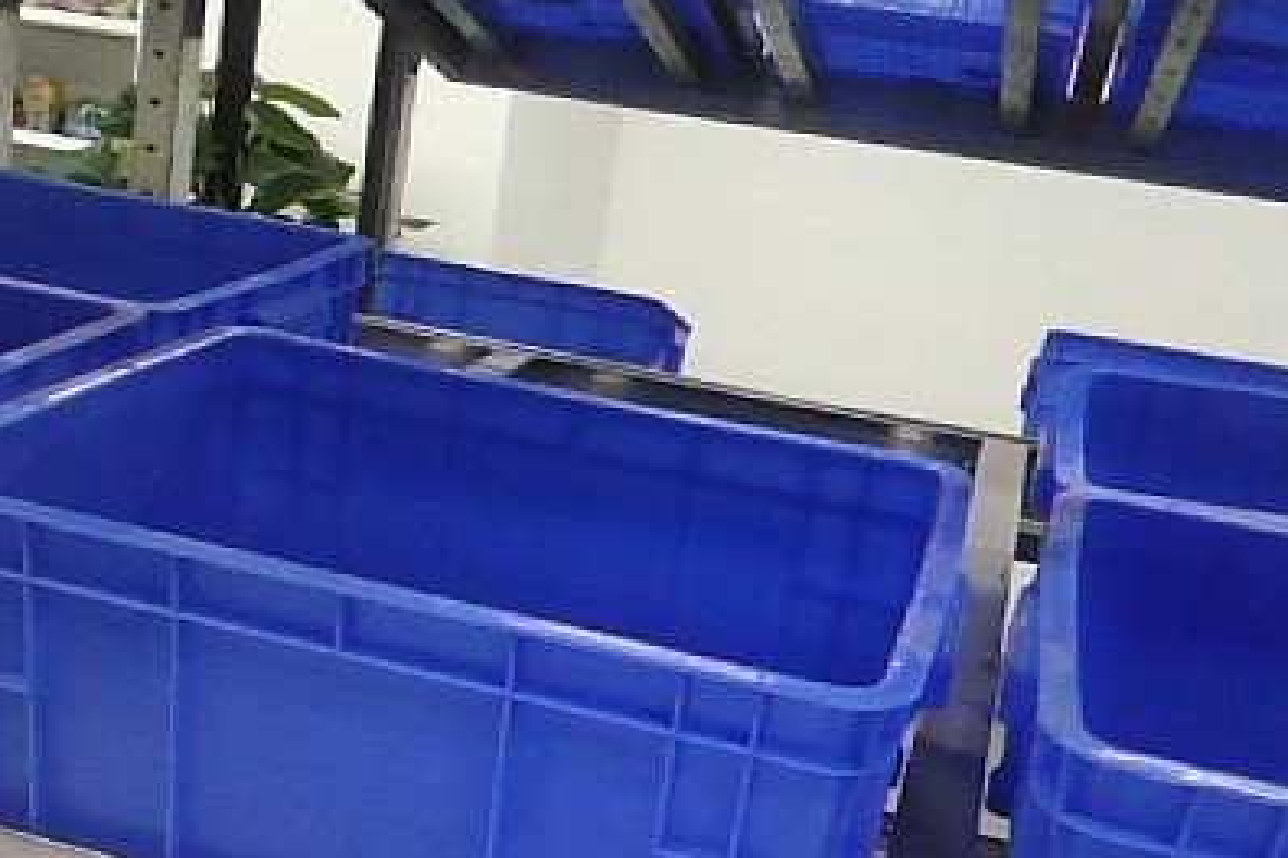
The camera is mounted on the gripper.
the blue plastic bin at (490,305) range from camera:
220.6 cm
